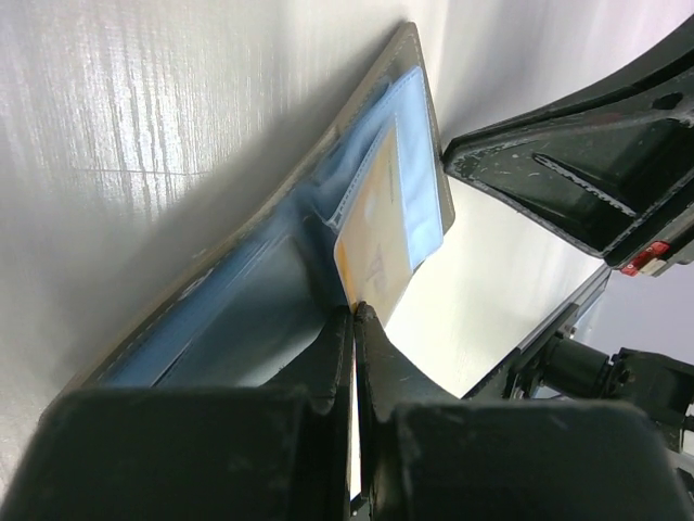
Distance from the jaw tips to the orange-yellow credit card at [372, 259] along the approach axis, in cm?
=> Approx. 1.6 cm.
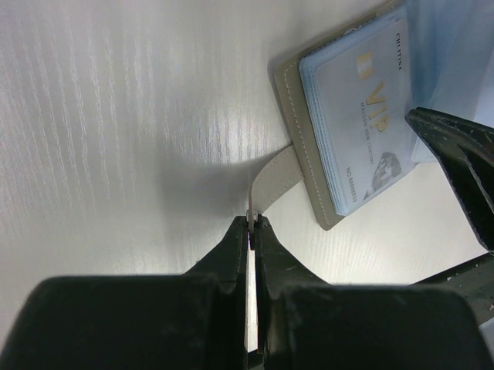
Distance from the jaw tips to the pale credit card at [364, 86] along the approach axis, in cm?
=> Approx. 5.1 cm.
